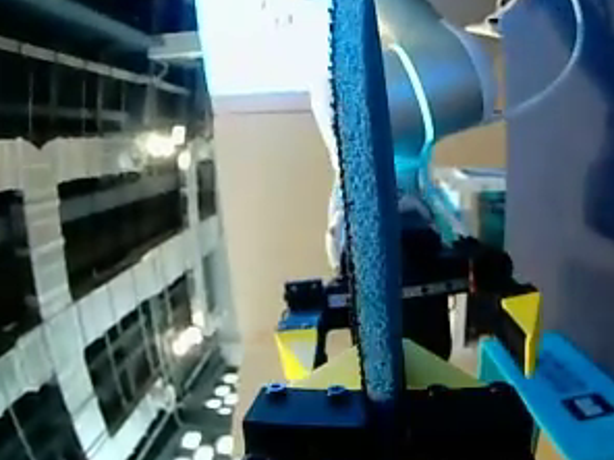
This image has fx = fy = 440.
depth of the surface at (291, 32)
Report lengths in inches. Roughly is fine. It's 71 in away.
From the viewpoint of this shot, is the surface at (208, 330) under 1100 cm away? yes
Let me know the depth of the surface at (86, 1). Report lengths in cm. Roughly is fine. 424 cm from the camera.
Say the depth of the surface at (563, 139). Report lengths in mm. Roughly 618 mm from the viewpoint.
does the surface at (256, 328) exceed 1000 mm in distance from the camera yes
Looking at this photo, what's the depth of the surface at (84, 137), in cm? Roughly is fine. Roughly 473 cm.
